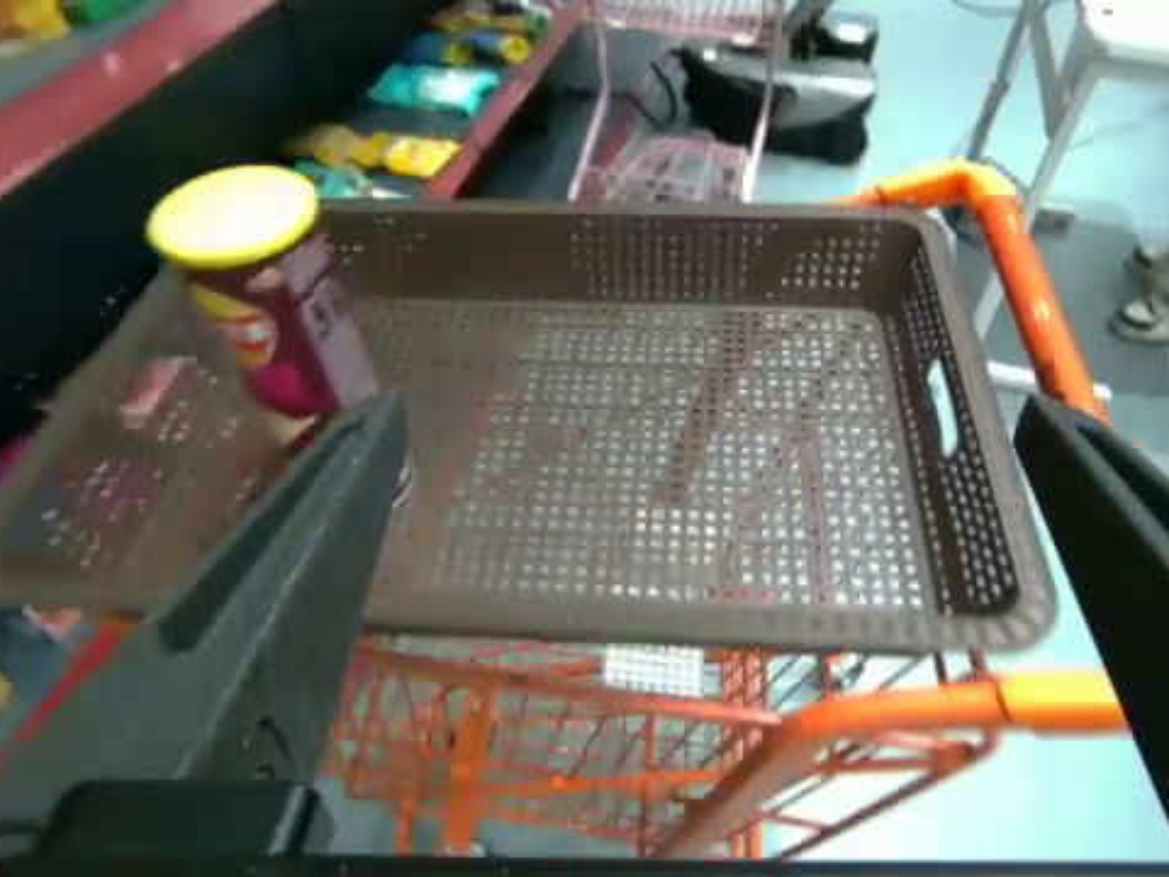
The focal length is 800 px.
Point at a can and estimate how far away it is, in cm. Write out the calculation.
Location: (230, 227)
Opposite edges: (206, 314), (338, 271)
Span in the image = √((338 − 206)² + (314 − 271)²) = 139 px
Actual span ≈ 6.3 cm
Distance = focal length × actual span ÷ span in the image = 800 × 6.3 ÷ 139 = 36.3 cm
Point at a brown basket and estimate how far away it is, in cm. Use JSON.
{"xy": [690, 376], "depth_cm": 56.6}
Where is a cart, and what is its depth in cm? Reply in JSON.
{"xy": [780, 498], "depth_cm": 49.6}
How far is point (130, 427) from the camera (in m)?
0.499
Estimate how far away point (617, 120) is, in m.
1.871
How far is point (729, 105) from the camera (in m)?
1.891
